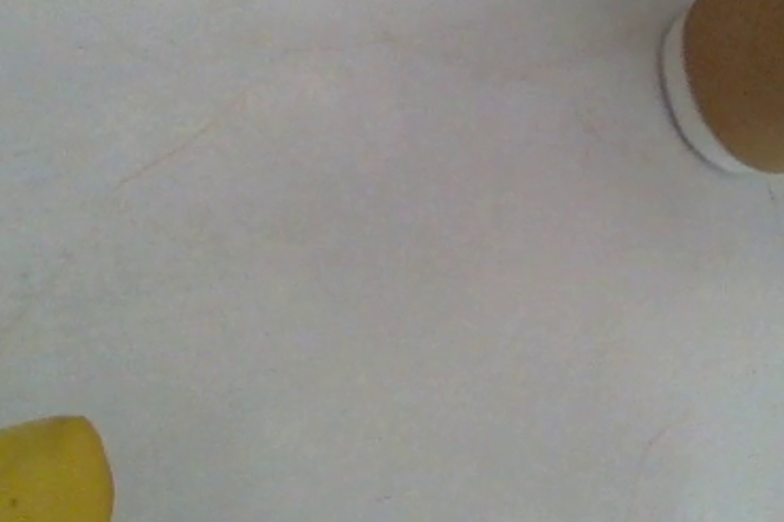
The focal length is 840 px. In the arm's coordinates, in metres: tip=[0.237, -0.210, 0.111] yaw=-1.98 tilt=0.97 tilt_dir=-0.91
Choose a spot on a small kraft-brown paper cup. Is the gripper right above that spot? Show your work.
Small kraft-brown paper cup: at (757, 75)
Where the gripper would land: (229, 461)
Offset right in the picture ≈ 0.127 m
Offset up in the picture ≈ 0.102 m
Picture right, in the arm's axes = (cos(yaw), sin(yaw)) = (cos(-1.98), sin(-1.98)) = (-0.398, -0.917)
Picture up, in the arm's axes = (-sin(yaw), cos(yaw)) = (0.917, -0.398)
Move = offset right × picture right + offset up × picture up = 0.127 × (-0.398, -0.917) + 0.102 × (0.917, -0.398) = (0.043, -0.157) m
New position = tip + move = (0.237, -0.210) + (0.043, -0.157) = (0.280, -0.367) m
Distance to move = √(0.043² + (-0.157)²) = 0.163 m
Lined up (within 0.02 m)? 0.163 ≥ 0.02, so no
